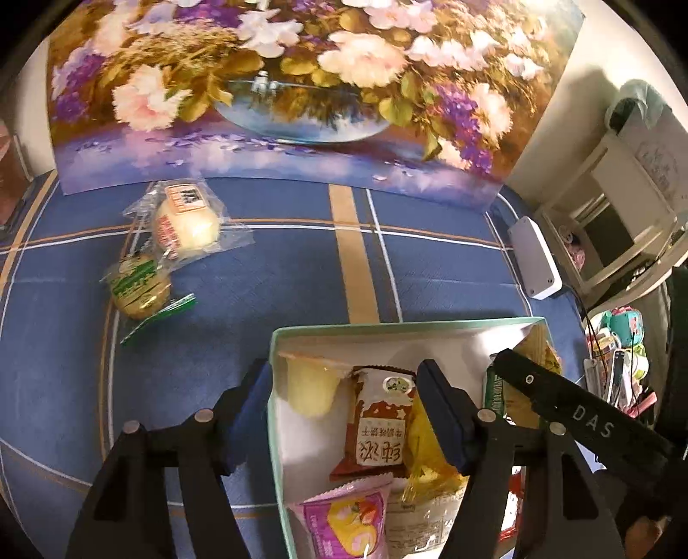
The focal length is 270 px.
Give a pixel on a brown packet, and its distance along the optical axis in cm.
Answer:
(379, 425), 15.1 cm

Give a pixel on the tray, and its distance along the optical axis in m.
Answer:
(404, 328), 0.192 m

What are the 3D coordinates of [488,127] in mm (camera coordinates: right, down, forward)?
(172, -198, 231)

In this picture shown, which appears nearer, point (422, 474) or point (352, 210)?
point (422, 474)

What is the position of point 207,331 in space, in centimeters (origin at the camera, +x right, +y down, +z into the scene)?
(-9.9, 2.6, 17.4)

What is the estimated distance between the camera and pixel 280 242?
0.224 meters

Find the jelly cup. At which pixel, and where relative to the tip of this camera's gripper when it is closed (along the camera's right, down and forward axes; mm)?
(310, 385), offset (-20, 20, 23)

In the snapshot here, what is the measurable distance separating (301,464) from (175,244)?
170mm

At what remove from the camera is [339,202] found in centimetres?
26.6

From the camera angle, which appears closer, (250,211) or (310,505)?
(310,505)

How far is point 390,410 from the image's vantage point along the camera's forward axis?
0.157 m

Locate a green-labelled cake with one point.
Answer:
[138, 286]

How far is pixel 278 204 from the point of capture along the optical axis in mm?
243

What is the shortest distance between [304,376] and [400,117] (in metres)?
0.252

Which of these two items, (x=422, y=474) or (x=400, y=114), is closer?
(x=422, y=474)

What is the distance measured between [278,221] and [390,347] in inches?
5.88

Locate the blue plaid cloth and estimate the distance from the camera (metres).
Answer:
(258, 309), 0.193 metres

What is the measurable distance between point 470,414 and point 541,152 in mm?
545

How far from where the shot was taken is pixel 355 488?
0.127m

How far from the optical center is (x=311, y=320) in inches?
7.92

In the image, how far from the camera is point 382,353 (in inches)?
7.85

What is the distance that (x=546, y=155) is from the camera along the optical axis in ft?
1.157
